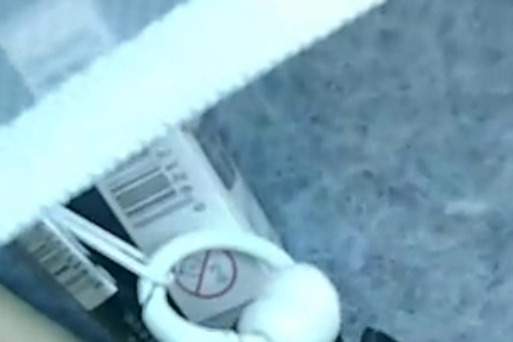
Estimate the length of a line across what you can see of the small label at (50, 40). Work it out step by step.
Physical span ~ 1.5 cm
Edge pixels: (11, 65), (99, 10)
Span in the image = sqrt((99 - 11)**2 + (65 - 10)**2) = 104 px
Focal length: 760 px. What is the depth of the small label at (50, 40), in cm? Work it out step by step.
Depth = focal length * physical span / span in the image = 760 * 1.5 / 104 = 11.0 cm
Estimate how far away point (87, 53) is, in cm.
10.2
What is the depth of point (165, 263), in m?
0.113
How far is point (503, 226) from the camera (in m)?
0.128
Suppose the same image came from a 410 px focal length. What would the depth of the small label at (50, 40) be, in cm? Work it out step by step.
Depth = focal length * physical span / span in the image = 410 * 1.5 / 104 = 5.9 cm
